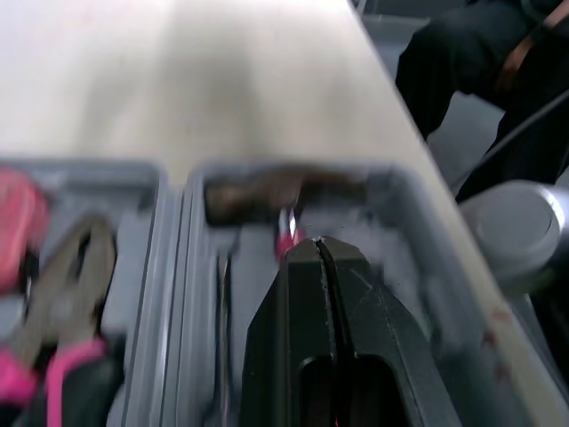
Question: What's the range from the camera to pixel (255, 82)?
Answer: About 10.0 inches.

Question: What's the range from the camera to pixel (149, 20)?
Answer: About 11.4 inches.

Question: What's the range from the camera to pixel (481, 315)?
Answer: About 5.3 inches.

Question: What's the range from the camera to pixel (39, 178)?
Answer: About 6.2 inches.

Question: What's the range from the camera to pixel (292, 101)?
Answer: About 9.6 inches.

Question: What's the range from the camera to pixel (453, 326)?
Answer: About 5.4 inches.

